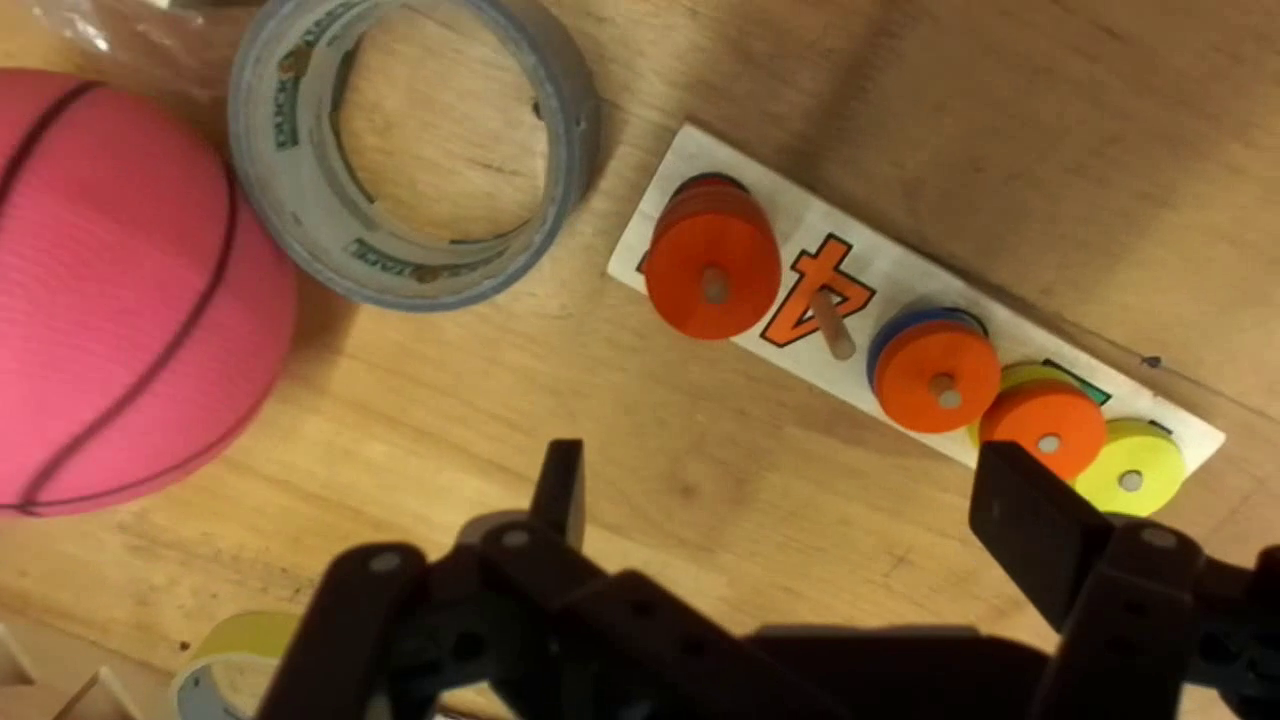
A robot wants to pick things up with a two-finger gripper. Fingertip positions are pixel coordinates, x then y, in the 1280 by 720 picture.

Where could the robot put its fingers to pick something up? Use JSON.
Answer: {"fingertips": [[869, 419], [1000, 258]]}

